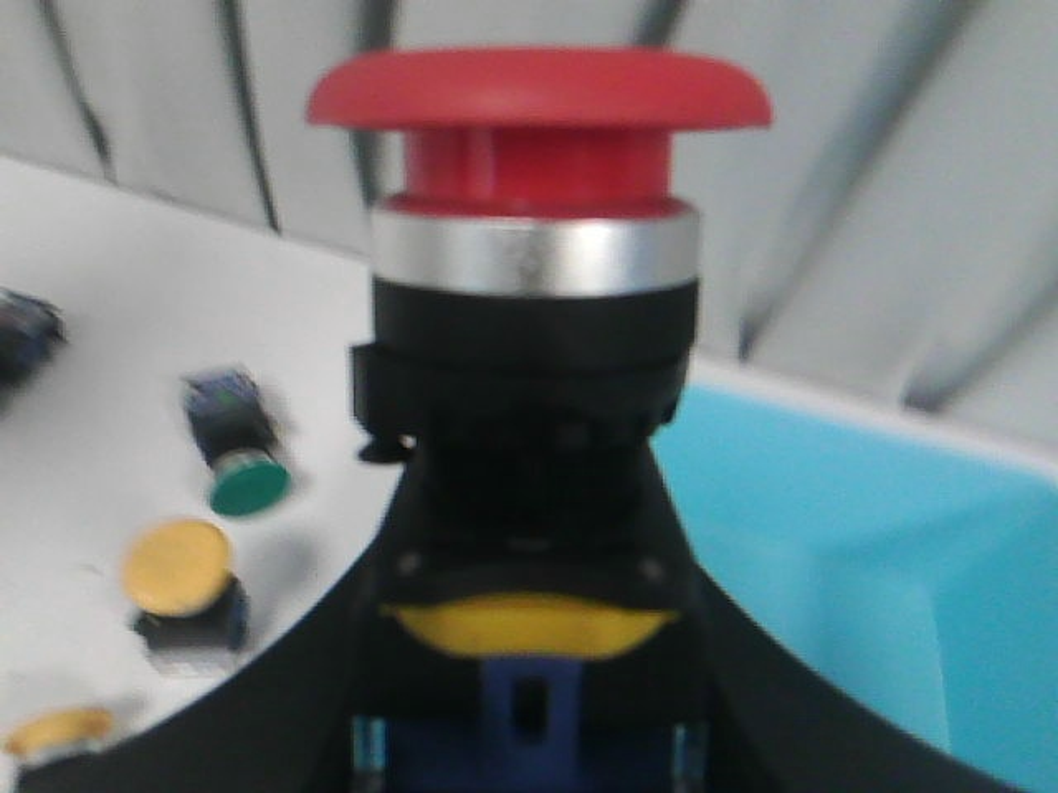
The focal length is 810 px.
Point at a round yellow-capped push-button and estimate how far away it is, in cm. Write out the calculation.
Location: (177, 565)
Edges: (124, 567), (228, 567)
Apparent size = 228 − 124 = 104 px
Real size ≈ 3.7 cm
Distance = focal length × real size / apparent size = 810 × 3.7 / 104 = 28.8 cm
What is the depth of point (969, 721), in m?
0.37
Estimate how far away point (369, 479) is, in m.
0.44
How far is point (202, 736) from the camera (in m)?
0.06
